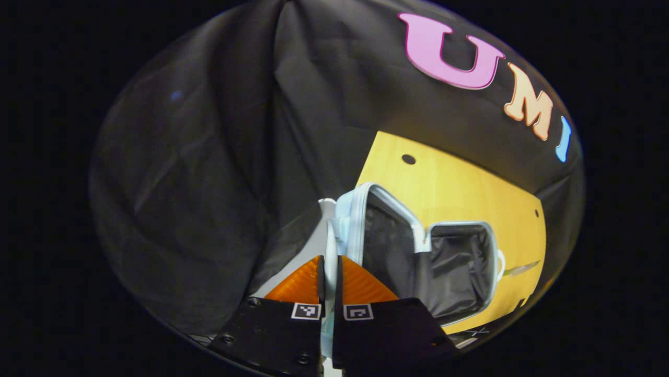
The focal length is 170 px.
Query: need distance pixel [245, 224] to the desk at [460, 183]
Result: 828 millimetres
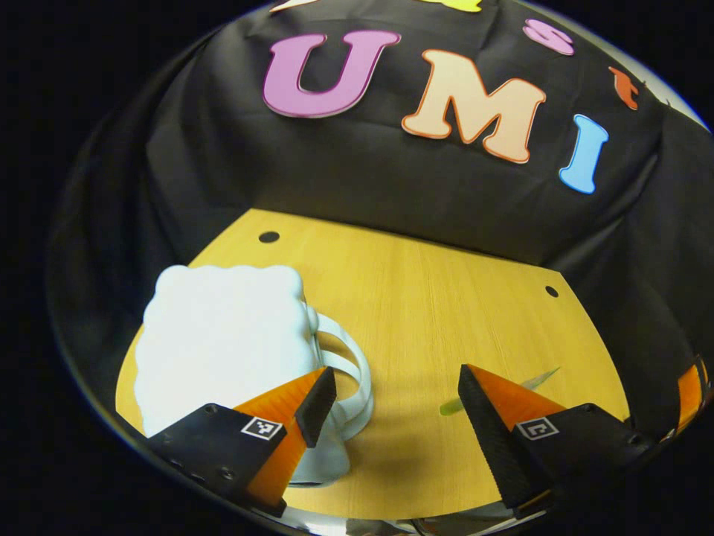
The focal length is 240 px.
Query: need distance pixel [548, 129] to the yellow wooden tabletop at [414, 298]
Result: 614 millimetres
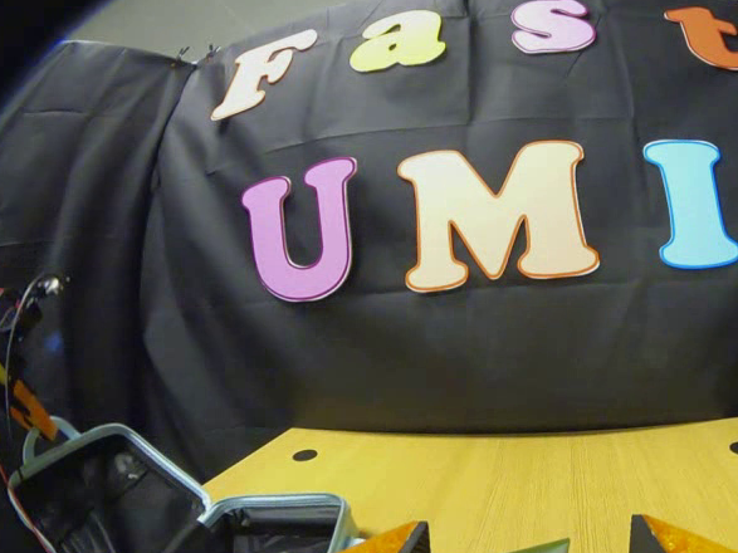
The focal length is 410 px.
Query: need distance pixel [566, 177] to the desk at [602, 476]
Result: 621 millimetres
